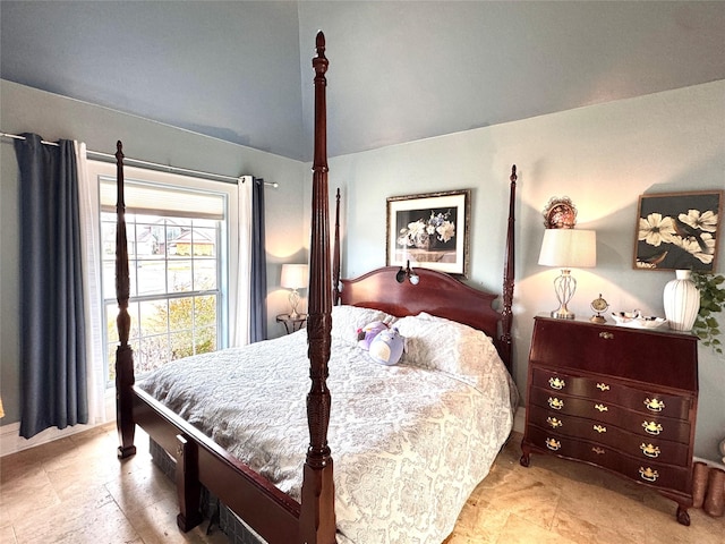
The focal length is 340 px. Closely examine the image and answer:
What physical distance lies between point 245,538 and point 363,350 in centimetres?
144

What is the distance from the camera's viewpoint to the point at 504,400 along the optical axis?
2371mm

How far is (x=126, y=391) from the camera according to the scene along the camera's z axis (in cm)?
232

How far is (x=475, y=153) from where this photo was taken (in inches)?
118

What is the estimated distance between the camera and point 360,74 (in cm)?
291

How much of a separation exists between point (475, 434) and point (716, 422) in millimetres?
1620

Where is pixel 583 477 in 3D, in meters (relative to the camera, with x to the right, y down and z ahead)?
(1.46, 1.36, 2.28)

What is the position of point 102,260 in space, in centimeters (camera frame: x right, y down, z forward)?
(-212, -10, 281)

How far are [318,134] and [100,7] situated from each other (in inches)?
85.7

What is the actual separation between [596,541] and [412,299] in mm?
1977

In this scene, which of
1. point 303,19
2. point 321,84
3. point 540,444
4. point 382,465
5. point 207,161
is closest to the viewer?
point 321,84

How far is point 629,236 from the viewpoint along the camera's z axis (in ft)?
7.80

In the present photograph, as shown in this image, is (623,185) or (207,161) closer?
(623,185)

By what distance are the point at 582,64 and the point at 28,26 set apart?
3511 millimetres

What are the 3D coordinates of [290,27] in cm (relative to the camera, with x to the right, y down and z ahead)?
(-57, -195, 275)

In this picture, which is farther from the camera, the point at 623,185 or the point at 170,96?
the point at 170,96

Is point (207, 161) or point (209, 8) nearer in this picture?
point (209, 8)

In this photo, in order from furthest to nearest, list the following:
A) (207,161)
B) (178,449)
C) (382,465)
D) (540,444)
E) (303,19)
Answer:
1. (207,161)
2. (303,19)
3. (540,444)
4. (178,449)
5. (382,465)

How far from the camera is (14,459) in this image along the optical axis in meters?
2.38

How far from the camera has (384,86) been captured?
292 cm

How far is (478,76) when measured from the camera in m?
2.56

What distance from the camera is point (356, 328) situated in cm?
307

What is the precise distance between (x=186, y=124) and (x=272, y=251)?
1530mm
